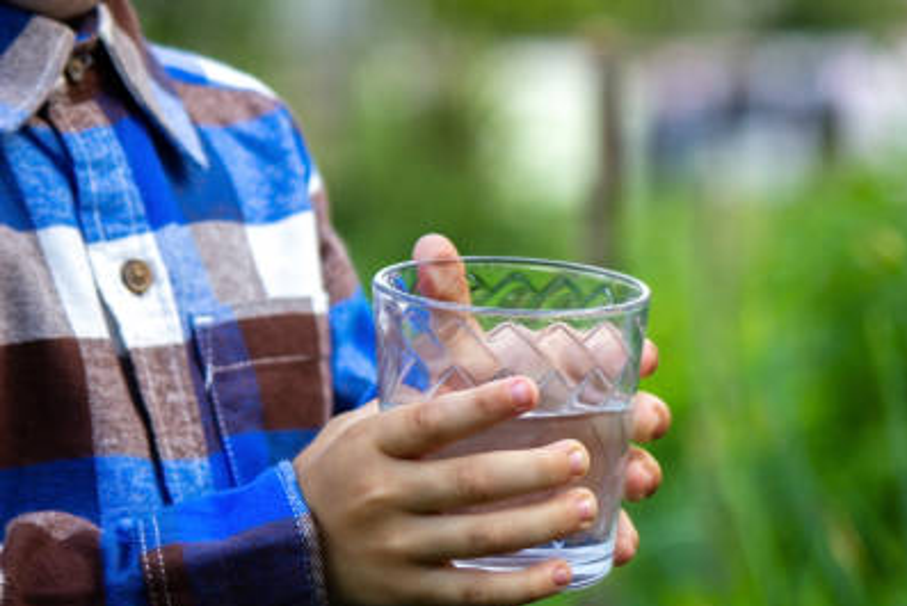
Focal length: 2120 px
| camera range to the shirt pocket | 747 millimeters. |
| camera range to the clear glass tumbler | 629 millimeters. |
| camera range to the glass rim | 634 millimeters. |
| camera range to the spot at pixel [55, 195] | 705 millimeters. |
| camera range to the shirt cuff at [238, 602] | 653 millimeters. |
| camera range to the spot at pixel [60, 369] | 688 millimeters. |
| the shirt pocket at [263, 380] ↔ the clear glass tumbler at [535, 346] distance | 158 millimeters. |
